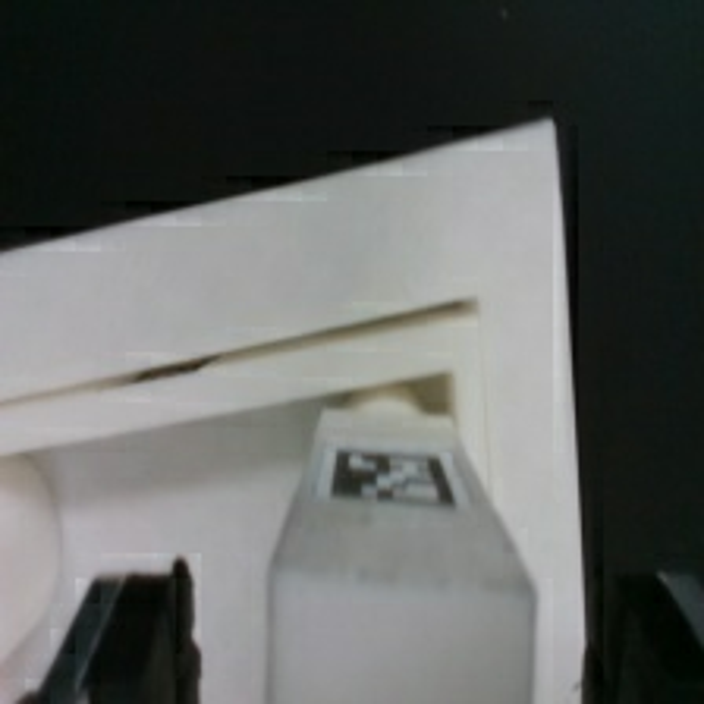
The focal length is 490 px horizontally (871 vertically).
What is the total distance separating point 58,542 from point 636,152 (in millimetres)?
179

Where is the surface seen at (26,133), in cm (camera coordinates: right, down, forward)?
(-9.8, -3.5, 14.7)

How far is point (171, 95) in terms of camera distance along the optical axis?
0.145 m

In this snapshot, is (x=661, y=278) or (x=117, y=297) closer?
(x=117, y=297)

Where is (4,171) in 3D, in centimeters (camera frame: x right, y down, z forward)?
(-10.5, -2.9, 14.8)

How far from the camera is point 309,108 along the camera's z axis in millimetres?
144

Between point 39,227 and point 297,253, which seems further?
point 39,227

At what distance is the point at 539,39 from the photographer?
140mm

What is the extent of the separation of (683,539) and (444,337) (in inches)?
3.41

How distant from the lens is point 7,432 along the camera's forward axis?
0.122 meters

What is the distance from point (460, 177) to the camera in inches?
4.54

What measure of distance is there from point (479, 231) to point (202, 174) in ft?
0.265

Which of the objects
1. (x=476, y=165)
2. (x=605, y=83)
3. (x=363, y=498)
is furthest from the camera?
(x=605, y=83)

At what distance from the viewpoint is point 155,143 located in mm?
146

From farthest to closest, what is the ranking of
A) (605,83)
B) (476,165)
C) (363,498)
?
(605,83) → (476,165) → (363,498)

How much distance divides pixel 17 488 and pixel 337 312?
3.81 inches

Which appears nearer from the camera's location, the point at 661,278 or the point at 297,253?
the point at 297,253

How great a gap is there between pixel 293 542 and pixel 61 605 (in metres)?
0.121

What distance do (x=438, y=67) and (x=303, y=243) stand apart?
0.054 metres

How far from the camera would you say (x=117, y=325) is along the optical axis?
120mm

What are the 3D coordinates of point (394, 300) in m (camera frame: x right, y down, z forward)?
(0.009, -0.006, 0.117)

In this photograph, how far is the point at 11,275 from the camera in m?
0.120

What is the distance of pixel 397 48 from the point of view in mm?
142
